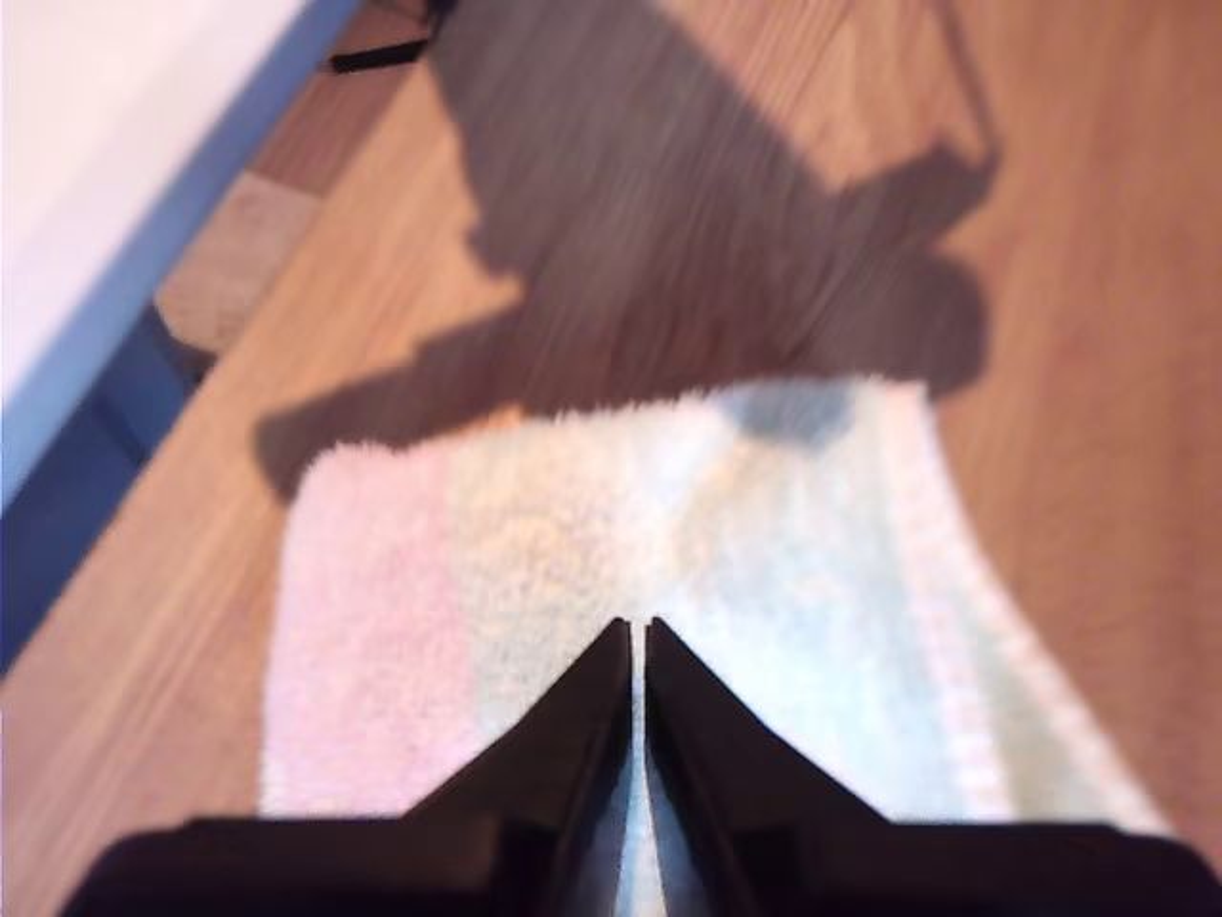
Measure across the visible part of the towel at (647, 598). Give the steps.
True size ≈ 15.0 cm
Edges: (281, 591), (1014, 606)
Size in the image = √((1014 - 281)² + (606 - 591)²) = 733 px
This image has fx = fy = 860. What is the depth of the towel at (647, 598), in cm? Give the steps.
Distance from the camera = focal length × true size / size in the image = 860 × 15.0 / 733 = 17.6 cm
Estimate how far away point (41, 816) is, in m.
0.151
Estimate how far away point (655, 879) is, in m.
0.148
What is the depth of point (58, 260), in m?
0.192
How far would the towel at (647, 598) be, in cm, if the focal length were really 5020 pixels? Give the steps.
Distance from the camera = focal length × true size / size in the image = 5020 × 15.0 / 733 = 102.7 cm
